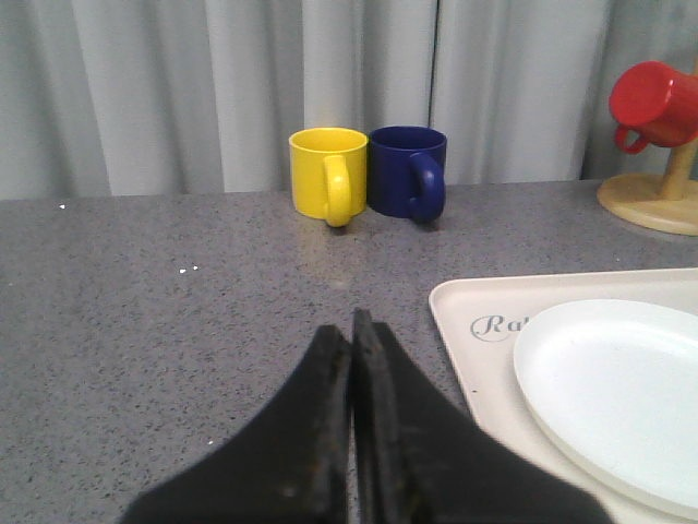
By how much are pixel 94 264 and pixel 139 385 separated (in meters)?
0.192

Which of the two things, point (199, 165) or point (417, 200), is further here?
point (199, 165)

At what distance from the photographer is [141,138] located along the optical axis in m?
0.637

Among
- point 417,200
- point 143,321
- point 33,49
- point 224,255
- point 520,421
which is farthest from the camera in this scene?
point 33,49

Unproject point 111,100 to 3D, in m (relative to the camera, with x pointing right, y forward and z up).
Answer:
(-0.269, 0.609, 0.154)

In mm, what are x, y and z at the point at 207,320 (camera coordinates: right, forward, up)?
(-116, 438, -68)

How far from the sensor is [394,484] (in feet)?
0.238

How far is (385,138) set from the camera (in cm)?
63.8

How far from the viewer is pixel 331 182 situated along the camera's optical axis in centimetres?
54.7

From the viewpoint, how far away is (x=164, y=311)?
44.9 centimetres

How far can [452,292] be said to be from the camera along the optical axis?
1.521 feet

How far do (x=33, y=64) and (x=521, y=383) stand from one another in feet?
2.027

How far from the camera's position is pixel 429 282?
1.603 ft

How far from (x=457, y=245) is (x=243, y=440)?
0.494 meters

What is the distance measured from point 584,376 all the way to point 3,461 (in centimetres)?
37.6

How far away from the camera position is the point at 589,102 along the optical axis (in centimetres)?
65.1

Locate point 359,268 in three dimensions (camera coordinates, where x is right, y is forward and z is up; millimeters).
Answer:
(9, 510, -29)

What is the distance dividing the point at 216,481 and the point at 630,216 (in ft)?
2.031

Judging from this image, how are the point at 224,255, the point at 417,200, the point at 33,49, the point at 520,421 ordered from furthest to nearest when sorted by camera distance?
1. the point at 33,49
2. the point at 417,200
3. the point at 224,255
4. the point at 520,421

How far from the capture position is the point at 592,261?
0.517 m

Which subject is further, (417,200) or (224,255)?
(417,200)

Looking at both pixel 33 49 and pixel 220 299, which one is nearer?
pixel 220 299

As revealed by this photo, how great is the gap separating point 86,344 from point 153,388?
8.1 centimetres
